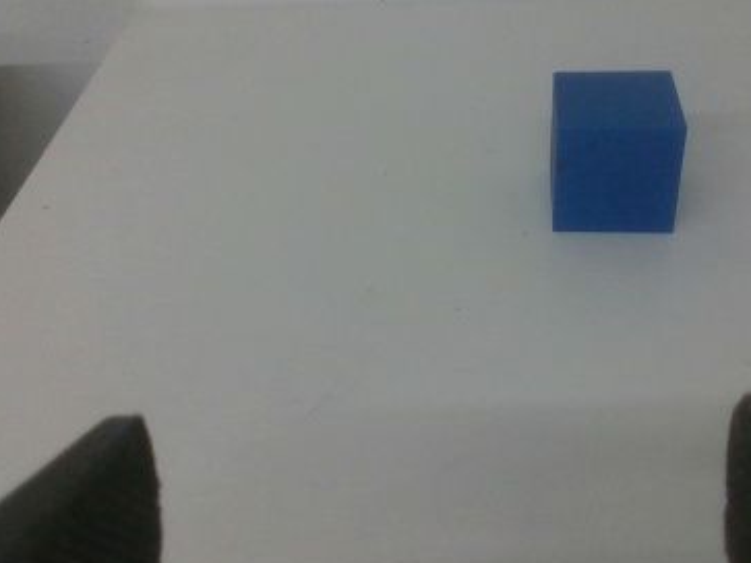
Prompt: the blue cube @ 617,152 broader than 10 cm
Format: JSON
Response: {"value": false}

